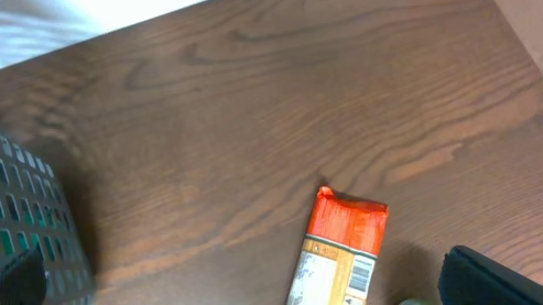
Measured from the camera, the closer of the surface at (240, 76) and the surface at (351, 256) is the surface at (351, 256).
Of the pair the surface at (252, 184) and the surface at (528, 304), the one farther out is the surface at (252, 184).
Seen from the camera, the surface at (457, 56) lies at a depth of 52.5 centimetres.
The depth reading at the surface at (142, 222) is 44.9 centimetres.
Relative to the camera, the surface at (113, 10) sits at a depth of 48.1 centimetres.
